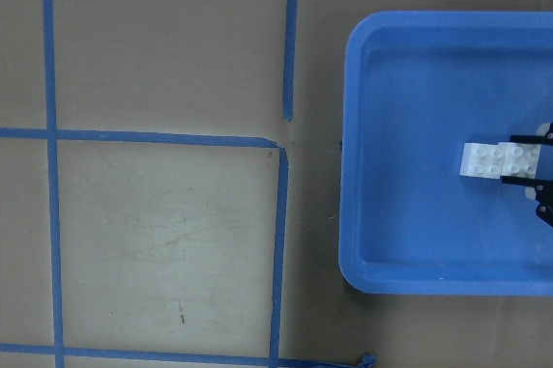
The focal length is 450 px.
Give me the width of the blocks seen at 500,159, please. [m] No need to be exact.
about 0.03 meters
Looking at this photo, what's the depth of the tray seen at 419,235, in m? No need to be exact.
about 0.47 meters
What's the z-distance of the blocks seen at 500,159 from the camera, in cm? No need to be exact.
about 43 centimeters
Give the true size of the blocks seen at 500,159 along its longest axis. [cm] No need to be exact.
about 7 centimeters
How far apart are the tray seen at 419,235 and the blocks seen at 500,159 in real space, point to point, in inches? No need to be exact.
about 4 inches
